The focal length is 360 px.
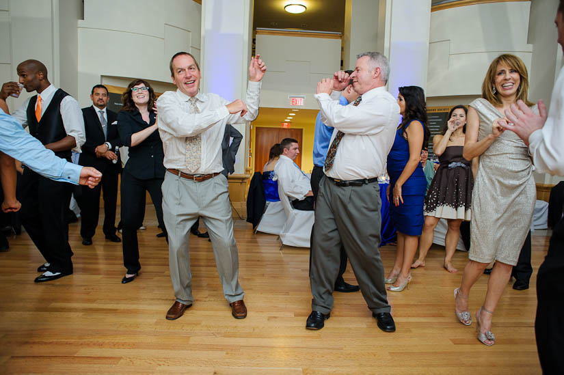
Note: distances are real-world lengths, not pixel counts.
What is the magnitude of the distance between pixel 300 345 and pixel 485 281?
198 centimetres

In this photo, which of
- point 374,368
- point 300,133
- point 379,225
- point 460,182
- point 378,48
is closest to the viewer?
point 374,368

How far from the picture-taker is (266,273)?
3.12 m

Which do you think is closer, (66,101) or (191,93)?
(191,93)

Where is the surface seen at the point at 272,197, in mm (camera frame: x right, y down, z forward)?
(-125, 125, 4641)

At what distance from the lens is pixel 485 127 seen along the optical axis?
2021mm

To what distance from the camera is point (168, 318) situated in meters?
2.19

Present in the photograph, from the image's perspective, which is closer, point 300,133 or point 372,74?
point 372,74

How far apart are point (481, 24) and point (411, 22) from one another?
1996 millimetres

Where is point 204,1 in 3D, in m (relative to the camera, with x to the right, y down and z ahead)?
(-1.17, -2.81, 5.38)

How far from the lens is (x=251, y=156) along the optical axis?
44.8 ft

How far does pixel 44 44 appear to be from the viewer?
5375mm

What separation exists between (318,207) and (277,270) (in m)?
1.23

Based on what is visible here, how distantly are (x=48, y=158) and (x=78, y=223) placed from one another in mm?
4134

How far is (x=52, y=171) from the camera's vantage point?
142 cm

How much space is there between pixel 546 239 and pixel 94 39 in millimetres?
7704

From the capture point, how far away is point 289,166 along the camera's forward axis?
13.3 ft

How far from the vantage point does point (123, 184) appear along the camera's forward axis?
2707 millimetres

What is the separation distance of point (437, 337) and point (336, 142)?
4.17ft

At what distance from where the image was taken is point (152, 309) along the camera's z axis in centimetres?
234

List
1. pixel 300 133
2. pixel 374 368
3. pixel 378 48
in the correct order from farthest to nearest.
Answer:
pixel 300 133, pixel 378 48, pixel 374 368

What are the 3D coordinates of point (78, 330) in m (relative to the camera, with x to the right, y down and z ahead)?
(-1.15, 0.81, 2.02)
